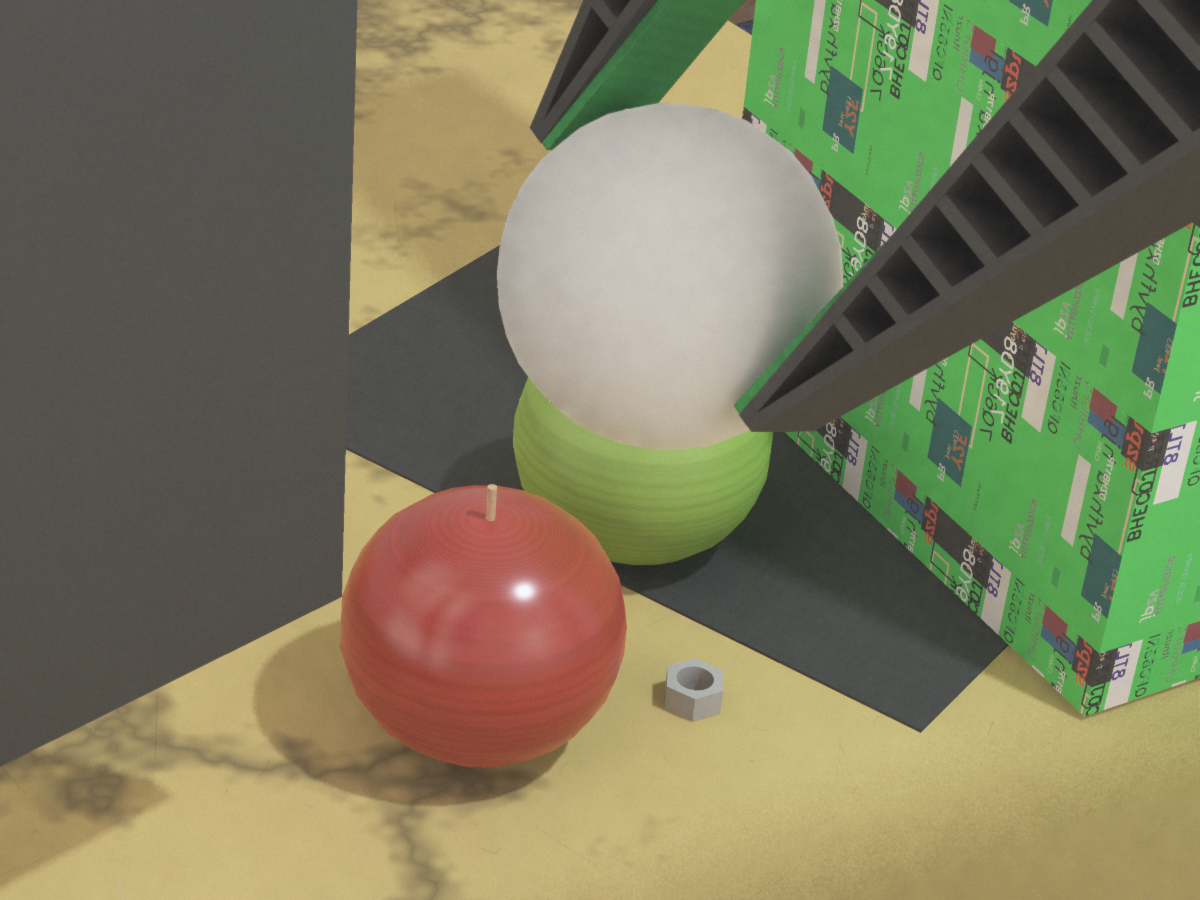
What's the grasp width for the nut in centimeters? 1.6 centimeters
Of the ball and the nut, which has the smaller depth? The ball
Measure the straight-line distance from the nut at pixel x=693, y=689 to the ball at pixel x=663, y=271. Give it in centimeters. 37.5 centimeters
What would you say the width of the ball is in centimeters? 4.8 centimeters
